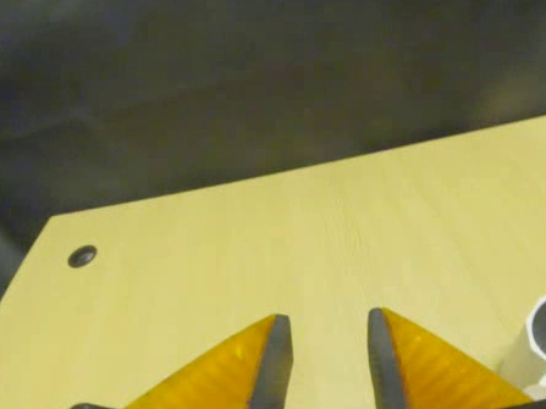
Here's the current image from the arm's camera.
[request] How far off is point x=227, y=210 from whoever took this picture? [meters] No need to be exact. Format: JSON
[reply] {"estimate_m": 0.71}
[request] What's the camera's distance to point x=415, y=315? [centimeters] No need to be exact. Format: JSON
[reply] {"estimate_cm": 42}
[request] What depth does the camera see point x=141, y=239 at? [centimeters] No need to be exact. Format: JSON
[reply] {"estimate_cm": 69}
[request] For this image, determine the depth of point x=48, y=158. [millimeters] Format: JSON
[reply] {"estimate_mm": 749}
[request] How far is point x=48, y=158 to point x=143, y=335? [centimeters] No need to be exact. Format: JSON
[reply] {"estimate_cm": 52}
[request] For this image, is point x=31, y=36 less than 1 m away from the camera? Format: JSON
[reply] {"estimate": true}
